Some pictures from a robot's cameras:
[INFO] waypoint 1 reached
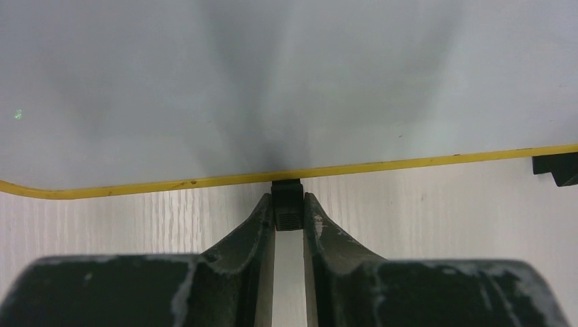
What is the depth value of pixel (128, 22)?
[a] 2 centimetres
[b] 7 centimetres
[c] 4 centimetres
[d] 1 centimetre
b
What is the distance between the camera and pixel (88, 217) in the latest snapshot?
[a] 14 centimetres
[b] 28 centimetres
a
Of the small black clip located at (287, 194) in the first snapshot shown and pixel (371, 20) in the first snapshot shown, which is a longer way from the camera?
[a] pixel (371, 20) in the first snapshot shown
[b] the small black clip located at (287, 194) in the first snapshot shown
b
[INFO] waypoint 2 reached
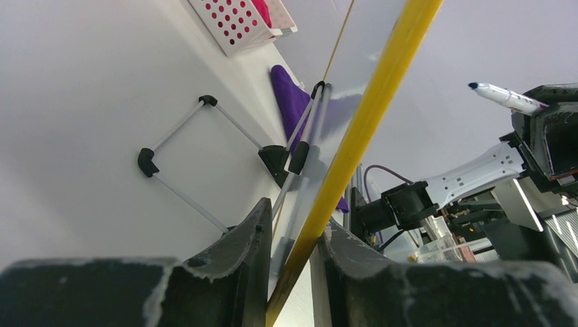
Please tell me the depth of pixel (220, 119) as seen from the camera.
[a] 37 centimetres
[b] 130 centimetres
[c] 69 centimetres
a
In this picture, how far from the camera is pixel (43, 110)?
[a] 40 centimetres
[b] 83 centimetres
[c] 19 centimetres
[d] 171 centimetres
c
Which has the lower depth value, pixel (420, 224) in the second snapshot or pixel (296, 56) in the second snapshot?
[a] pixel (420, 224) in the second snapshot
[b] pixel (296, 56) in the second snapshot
a
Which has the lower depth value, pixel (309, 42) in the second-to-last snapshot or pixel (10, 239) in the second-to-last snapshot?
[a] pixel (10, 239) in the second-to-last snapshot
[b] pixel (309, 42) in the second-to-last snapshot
b
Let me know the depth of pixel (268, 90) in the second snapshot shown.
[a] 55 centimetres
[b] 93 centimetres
a
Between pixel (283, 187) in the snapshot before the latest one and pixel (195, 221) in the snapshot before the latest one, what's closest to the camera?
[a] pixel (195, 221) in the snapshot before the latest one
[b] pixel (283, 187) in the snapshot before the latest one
b
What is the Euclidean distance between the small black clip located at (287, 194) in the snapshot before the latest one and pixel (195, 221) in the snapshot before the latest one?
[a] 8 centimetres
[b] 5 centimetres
b
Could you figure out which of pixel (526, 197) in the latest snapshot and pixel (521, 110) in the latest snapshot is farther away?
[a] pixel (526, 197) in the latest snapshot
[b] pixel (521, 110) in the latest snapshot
a
